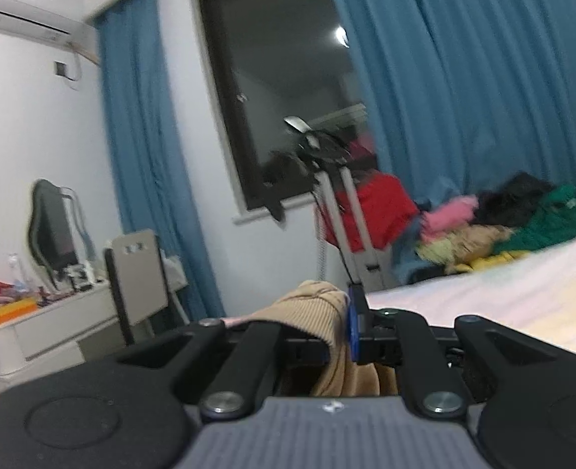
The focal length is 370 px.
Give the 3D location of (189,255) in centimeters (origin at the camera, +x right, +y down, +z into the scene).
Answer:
(-54.2, 11.9, 200.1)

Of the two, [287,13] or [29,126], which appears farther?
[287,13]

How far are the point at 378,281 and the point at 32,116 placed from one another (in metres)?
1.812

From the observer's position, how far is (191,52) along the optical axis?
189.2 centimetres

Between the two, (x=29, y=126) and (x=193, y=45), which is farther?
(x=193, y=45)

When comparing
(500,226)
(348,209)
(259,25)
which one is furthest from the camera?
(259,25)

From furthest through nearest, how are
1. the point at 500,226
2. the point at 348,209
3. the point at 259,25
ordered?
the point at 259,25, the point at 348,209, the point at 500,226

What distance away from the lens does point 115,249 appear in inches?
52.66

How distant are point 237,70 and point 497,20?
1.389 m

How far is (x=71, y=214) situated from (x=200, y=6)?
1401mm

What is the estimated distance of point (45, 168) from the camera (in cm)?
156.2

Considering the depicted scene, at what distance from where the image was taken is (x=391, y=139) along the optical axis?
1.546 metres

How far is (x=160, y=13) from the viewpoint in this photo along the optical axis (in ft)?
6.229

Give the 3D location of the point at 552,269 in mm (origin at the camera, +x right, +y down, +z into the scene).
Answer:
(423, 65, 494)

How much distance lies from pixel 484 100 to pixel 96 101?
2.138m

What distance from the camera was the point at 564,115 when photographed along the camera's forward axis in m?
1.254

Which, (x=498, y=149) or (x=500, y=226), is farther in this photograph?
(x=498, y=149)

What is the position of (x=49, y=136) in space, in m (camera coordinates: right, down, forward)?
(-1.255, -0.468, 1.605)

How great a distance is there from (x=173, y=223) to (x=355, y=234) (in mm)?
1064

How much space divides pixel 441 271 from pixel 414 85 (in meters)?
0.827

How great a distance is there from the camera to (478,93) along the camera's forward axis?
55.54 inches

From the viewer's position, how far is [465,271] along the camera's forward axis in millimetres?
1109

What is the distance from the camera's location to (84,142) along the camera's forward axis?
1.858 m
